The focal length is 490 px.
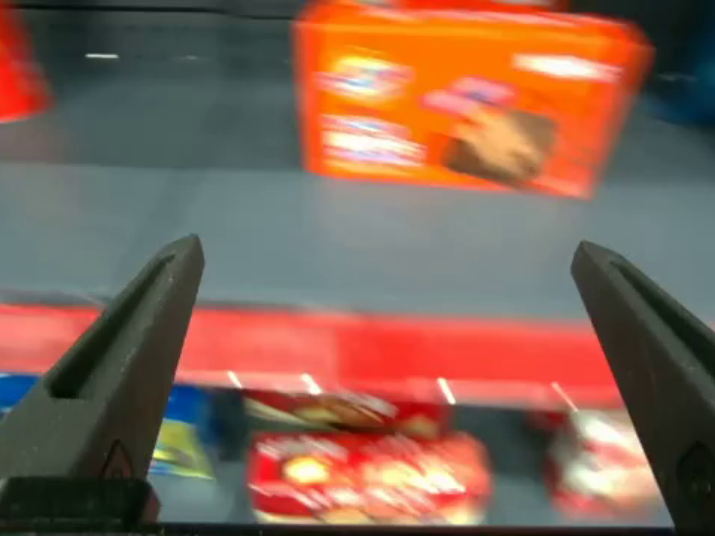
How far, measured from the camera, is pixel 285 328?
244 millimetres

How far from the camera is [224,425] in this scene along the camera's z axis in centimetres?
58.8

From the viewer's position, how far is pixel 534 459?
0.592m

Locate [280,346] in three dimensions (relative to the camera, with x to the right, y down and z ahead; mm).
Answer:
(-38, 40, 247)

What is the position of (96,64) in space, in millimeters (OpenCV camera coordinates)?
(-251, -196, 469)

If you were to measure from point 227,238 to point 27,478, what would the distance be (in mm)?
234

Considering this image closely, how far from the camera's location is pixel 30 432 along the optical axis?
0.231 feet

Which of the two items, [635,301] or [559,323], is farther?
[559,323]

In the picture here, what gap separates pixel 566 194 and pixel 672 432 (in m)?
0.253

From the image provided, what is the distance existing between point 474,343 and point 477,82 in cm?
14.7

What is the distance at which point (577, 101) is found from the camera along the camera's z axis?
10.76 inches

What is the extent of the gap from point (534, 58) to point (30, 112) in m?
0.397

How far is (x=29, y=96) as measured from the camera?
1.319 ft

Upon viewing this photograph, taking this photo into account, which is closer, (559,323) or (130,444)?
(130,444)

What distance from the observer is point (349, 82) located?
0.289 m

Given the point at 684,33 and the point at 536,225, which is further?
the point at 684,33

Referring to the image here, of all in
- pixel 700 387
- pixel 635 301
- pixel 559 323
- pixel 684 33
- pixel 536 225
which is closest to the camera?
pixel 700 387

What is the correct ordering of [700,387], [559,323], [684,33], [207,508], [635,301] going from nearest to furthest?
[700,387], [635,301], [559,323], [684,33], [207,508]

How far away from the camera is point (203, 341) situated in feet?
0.820

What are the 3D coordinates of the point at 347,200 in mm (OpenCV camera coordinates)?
(-5, -44, 316)

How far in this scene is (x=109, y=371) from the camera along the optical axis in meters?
0.082

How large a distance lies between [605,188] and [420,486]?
1.030 feet

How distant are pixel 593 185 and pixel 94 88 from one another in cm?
42.6
